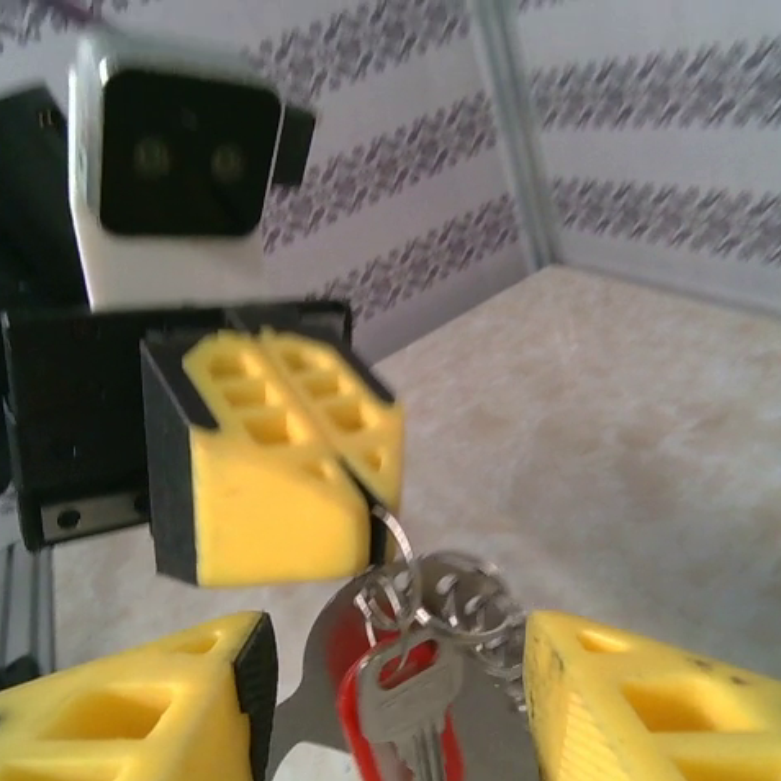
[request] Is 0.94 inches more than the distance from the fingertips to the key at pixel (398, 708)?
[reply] no
